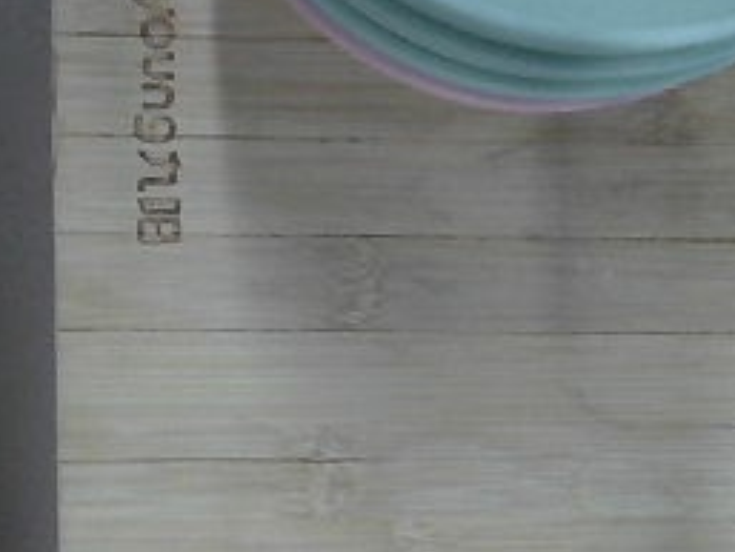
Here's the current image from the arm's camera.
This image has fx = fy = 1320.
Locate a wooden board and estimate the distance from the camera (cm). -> (573, 410), 31.7cm
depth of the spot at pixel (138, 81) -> The photo places the spot at pixel (138, 81) at a depth of 30.6cm.
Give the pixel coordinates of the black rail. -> I can't answer that: there isn't a black rail in the photo.
